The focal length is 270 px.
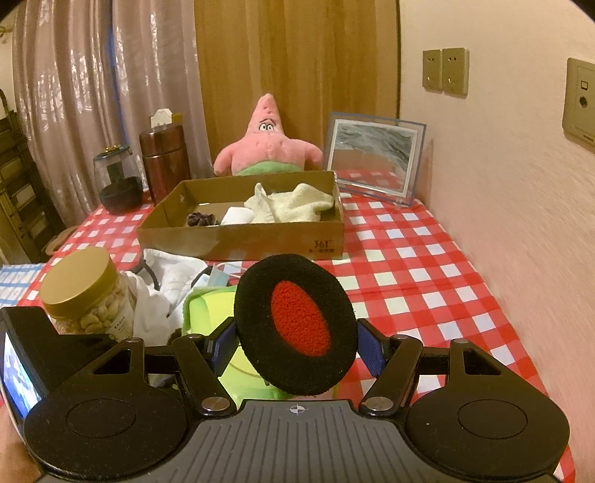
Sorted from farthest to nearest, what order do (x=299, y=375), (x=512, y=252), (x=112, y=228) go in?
1. (x=112, y=228)
2. (x=512, y=252)
3. (x=299, y=375)

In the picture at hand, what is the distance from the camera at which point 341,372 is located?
0.123 m

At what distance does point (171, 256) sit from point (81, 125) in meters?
1.690

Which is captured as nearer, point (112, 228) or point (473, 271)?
point (473, 271)

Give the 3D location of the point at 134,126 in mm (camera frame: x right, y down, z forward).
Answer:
(-971, -784, 1321)

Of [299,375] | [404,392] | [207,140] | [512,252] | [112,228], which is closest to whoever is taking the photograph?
[404,392]

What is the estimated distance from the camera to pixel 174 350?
8.2 centimetres

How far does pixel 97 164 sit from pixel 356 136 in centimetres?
61.6

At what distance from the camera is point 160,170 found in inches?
21.58

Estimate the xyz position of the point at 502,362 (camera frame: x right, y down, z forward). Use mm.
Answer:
(236, 120, 239)

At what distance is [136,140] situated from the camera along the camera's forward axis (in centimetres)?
137.8

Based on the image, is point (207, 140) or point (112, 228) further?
point (207, 140)

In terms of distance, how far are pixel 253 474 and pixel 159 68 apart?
169.7 centimetres

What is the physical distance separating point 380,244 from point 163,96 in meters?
1.463

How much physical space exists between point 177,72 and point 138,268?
4.536 ft

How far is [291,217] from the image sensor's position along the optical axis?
43.8cm

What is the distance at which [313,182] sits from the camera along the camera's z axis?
0.553 m

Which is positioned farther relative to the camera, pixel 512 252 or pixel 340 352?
pixel 512 252

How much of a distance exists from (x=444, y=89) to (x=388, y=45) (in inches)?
9.97

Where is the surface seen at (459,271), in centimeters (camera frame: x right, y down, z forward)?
(24.6, 2.0, 37.2)

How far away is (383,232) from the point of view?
1.535ft

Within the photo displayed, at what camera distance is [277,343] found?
12.6 centimetres

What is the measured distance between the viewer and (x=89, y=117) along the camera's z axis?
1221 mm
